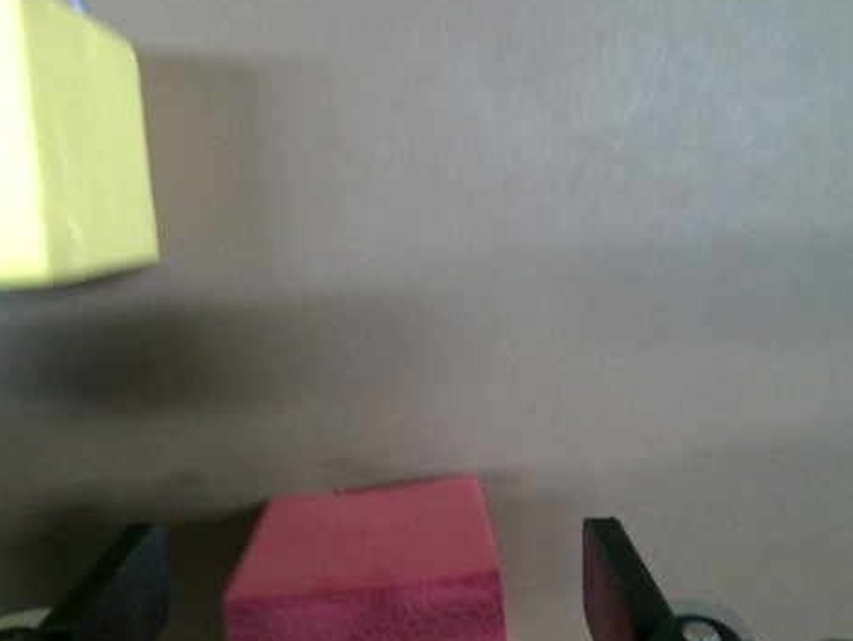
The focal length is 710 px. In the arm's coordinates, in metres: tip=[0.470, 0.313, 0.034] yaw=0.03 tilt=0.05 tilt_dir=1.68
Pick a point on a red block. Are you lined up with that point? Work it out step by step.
Red block: at (365, 590)
Going straight down, the gripper lands at: (376, 528)
Offset right in the picture ≈ -0.001 m
Offset up in the picture ≈ -0.004 m
Picture right, in the arm's axes = (cos(yaw), sin(yaw)) = (cos(0.03), sin(0.03)) = (1.000, 0.030)
Picture up, in the arm's axes = (-sin(yaw), cos(yaw)) = (-0.030, 1.000)
Move = offset right · picture right + offset up · picture up = -0.001 · (1.000, 0.030) + (-0.004) · (-0.030, 1.000) = (-0.001, -0.004) m
Target = tip + move = (0.470, 0.313) + (-0.001, -0.004) = (0.469, 0.309) m
Distance to move = √((-0.001)² + (-0.004)²) = 0.004 m
Lined up (within 0.02 m)? 0.004 < 0.02, so yes
